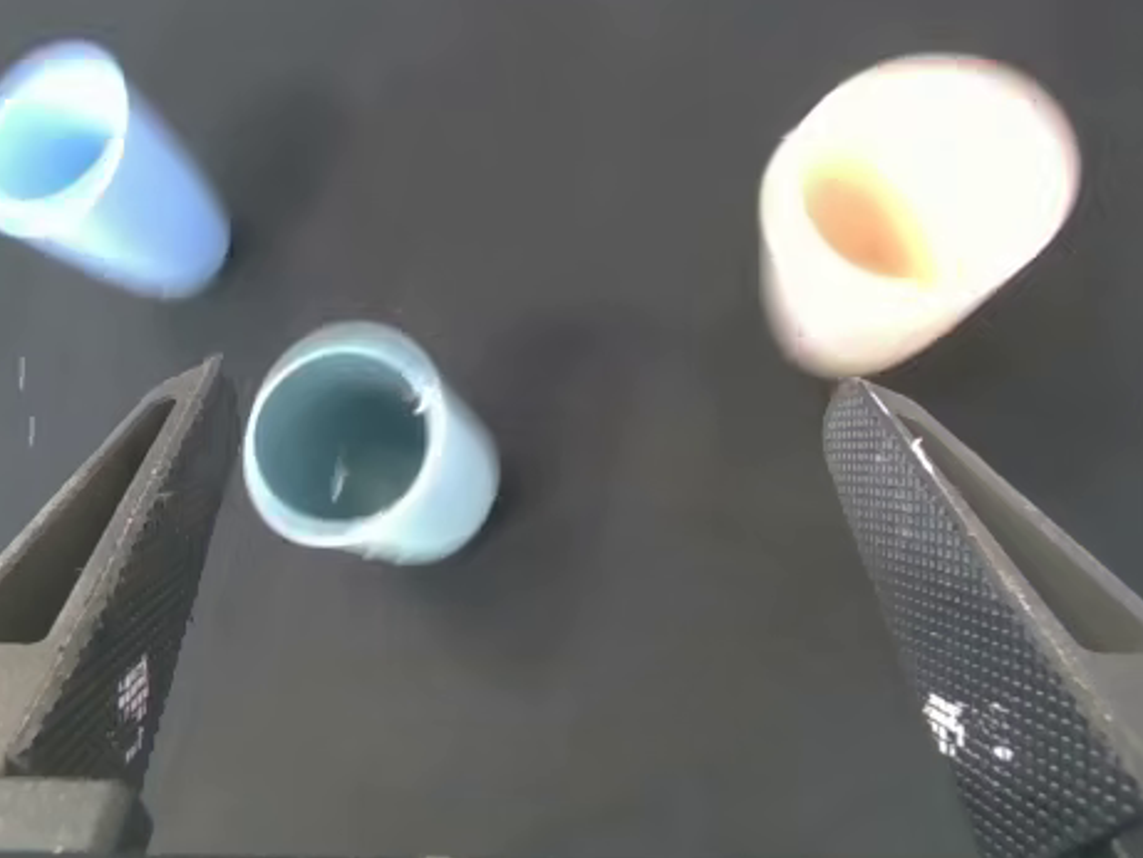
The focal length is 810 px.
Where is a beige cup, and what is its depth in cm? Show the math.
Pixel: (923, 169)
Opposite edges: (816, 104), (983, 301)
Apparent size = √((983 − 816)² + (301 − 104)²) = 258 px
True size ≈ 8.2 cm
Distance from the camera = focal length × true size / apparent size = 810 × 8.2 / 258 = 25.7 cm
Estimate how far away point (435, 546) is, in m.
0.330
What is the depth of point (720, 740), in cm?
31.2
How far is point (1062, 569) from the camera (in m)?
0.089
